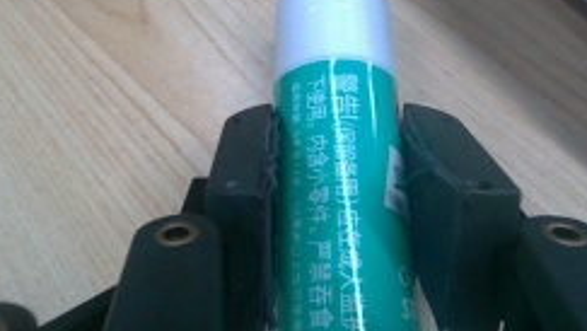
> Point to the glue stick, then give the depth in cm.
(339,179), 8.2 cm
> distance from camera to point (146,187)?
The estimated depth of point (146,187) from the camera is 11.5 cm.
